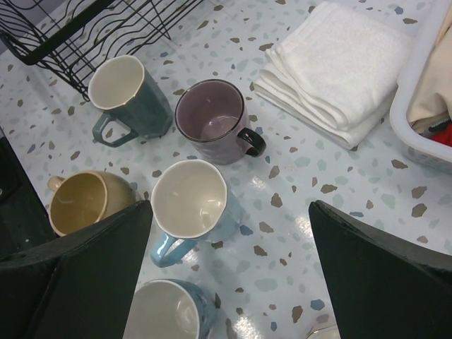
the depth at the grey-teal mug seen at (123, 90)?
390 millimeters.
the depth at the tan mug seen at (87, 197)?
384 millimeters.
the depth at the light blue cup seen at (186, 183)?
317 millimeters.
